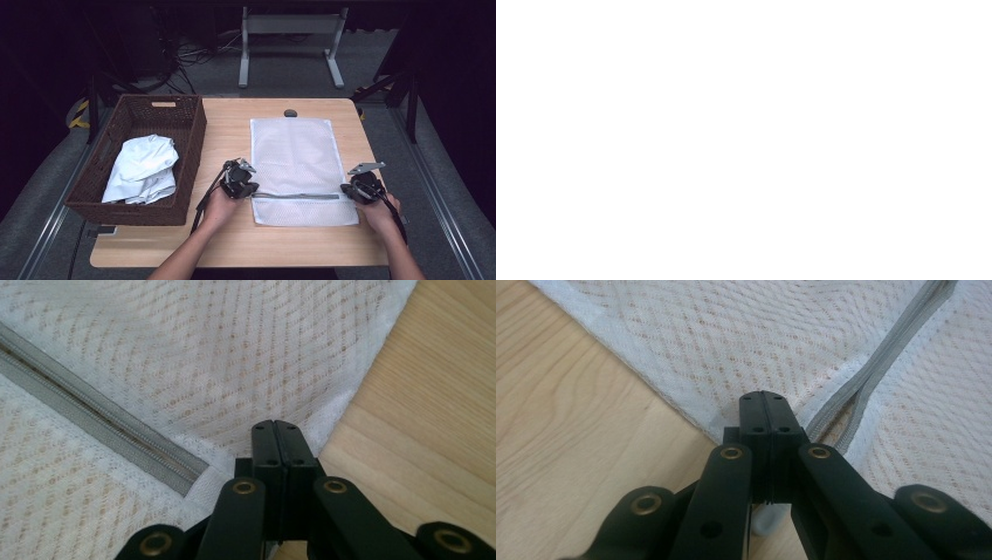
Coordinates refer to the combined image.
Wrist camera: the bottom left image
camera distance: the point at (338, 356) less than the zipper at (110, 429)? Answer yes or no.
No.

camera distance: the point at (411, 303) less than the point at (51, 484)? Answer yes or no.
No.

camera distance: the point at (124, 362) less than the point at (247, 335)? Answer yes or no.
Yes.

